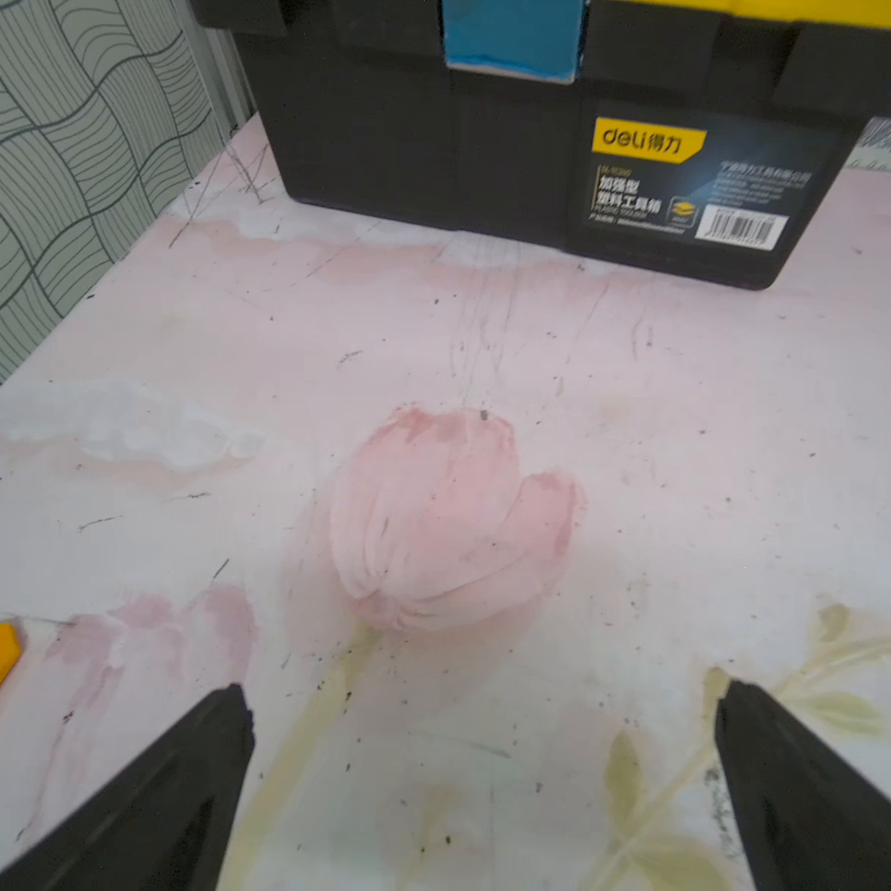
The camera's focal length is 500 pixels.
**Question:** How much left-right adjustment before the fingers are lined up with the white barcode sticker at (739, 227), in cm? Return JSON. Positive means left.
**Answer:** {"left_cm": -14.0}

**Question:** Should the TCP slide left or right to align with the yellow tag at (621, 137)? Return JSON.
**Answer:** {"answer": "right"}

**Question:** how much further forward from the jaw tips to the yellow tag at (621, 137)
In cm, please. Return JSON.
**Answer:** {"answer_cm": 23.3}

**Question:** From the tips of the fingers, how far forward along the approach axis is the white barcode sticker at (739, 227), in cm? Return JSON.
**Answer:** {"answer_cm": 23.1}

